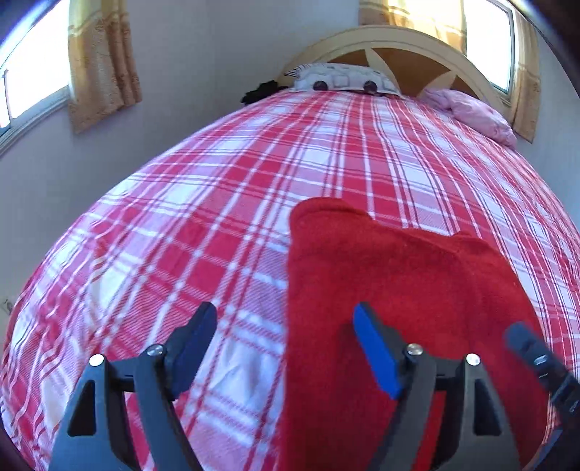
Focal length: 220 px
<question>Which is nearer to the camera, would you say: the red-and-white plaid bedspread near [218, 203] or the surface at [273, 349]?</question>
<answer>The surface at [273, 349].</answer>
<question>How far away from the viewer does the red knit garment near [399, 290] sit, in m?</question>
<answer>Approximately 0.15 meters.</answer>
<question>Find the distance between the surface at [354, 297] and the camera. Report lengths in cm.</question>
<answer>Approximately 15 centimeters.</answer>
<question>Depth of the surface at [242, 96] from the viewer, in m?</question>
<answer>Approximately 1.49 meters.</answer>
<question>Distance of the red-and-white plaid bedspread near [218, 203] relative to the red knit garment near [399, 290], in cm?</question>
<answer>Approximately 22 centimeters.</answer>
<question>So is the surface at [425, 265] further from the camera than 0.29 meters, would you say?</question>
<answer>No.</answer>
